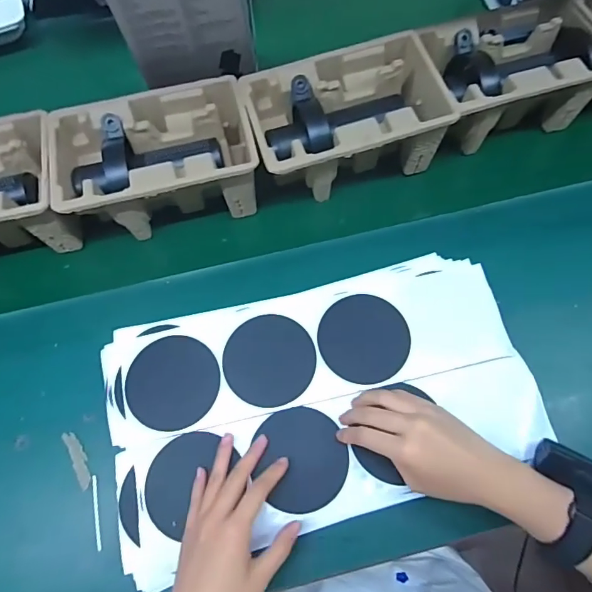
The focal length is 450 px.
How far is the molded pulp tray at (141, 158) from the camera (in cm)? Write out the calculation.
Opposite edges: (49, 188), (256, 144)
Real span ≈ 26.3 cm
Span in pixels = √((256 - 49)² + (188 - 144)²) = 212 px
Distance from the camera = focal length × real span / span in pixels = 450 × 26.3 / 212 = 55.8 cm
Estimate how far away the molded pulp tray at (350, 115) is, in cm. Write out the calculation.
Opposite edges: (258, 148), (450, 91)
Real span ≈ 25.5 cm
Span in pixels = √((450 - 258)² + (148 - 91)²) = 200 px
Distance from the camera = focal length × real span / span in pixels = 450 × 25.5 / 200 = 57.4 cm
